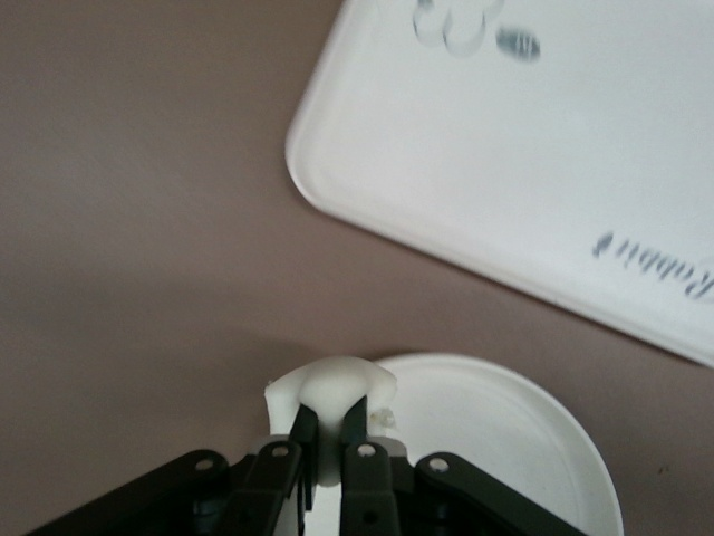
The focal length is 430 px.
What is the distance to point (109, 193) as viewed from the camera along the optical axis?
249 mm

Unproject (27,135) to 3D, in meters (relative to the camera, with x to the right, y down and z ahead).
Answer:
(-0.194, -0.080, 0.250)

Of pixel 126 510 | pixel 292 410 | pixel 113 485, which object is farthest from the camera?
pixel 113 485

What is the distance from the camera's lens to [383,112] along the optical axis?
249 millimetres

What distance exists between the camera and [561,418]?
8.79 inches

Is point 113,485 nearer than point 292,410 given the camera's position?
No

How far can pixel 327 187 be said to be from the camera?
9.69 inches

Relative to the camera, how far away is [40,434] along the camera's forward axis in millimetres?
242

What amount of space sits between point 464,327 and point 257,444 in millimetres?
151

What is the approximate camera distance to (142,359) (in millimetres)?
245

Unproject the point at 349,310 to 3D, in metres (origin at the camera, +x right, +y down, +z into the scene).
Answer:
(-0.006, 0.022, 0.246)

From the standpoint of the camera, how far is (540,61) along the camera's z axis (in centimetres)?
25.2

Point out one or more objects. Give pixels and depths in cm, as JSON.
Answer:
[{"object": "bun", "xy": [329, 390], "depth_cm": 14.5}, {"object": "tray", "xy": [492, 168], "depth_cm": 24.9}]

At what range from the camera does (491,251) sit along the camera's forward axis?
24.7 centimetres

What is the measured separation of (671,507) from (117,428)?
1.035 ft

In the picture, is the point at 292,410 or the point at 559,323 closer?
the point at 292,410

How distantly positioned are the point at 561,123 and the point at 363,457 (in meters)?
0.225

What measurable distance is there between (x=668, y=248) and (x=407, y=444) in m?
0.187
